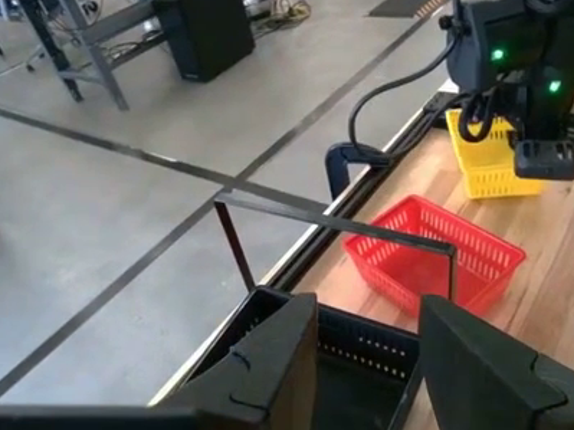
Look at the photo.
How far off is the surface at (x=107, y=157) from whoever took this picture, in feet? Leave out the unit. 9.8
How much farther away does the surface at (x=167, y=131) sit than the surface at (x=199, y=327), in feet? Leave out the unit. 4.4
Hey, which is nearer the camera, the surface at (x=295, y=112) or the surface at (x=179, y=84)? surface at (x=295, y=112)
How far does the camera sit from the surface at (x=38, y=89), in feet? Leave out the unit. 14.0
